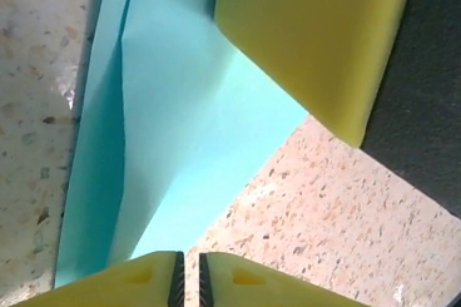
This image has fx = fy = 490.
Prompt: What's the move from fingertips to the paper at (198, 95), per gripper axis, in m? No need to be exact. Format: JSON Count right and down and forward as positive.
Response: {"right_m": 0.00, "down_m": -0.02, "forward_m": 0.03}

